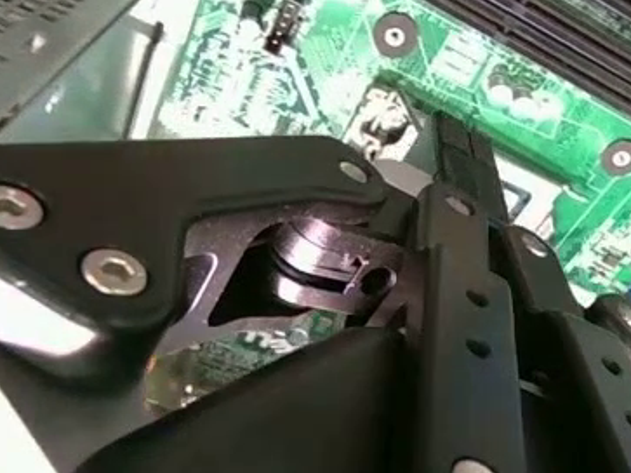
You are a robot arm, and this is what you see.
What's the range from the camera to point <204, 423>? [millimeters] 71 millimeters
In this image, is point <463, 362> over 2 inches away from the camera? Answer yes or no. Yes
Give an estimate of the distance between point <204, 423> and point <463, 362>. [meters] 0.033 meters
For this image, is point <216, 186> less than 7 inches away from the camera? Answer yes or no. Yes
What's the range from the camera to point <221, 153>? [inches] 4.3 inches
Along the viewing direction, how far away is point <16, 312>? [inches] 2.9 inches
